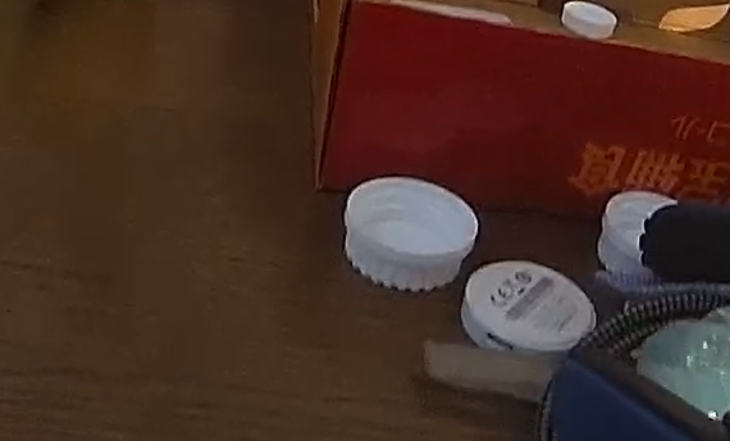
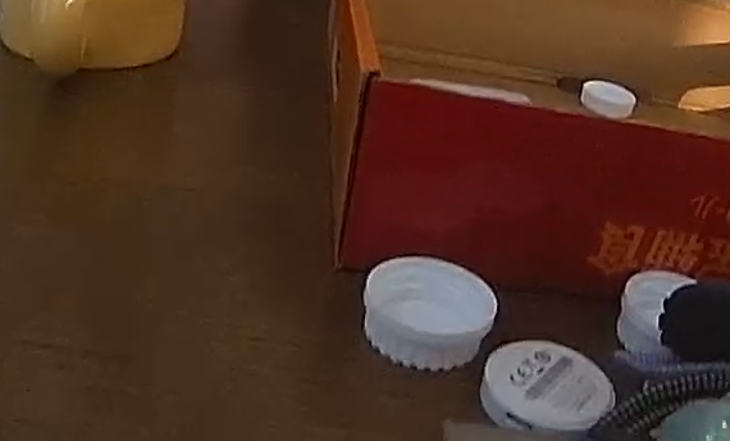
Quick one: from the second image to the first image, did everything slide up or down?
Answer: up
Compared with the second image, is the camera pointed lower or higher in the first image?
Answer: lower
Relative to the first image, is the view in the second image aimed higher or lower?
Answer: higher
